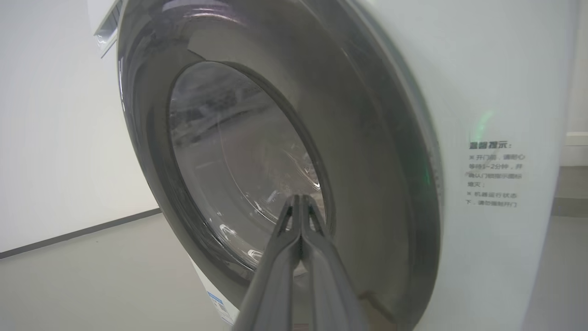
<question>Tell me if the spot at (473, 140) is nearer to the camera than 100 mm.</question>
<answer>No</answer>
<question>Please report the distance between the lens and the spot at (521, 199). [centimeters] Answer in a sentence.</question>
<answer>The spot at (521, 199) is at a depth of 14.6 cm.</answer>
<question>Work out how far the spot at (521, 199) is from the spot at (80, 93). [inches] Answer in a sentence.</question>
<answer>The 3D distance between the spot at (521, 199) and the spot at (80, 93) comes to 75.7 in.</answer>
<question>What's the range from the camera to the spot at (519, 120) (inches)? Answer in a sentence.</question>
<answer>The spot at (519, 120) appears at a camera distance of 5.1 in.</answer>
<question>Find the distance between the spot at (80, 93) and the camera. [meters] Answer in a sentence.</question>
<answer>In this image, the depth of the spot at (80, 93) is roughly 1.312 m.</answer>
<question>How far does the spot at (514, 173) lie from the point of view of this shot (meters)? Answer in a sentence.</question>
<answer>The camera sees the spot at (514, 173) at a depth of 0.142 m.</answer>
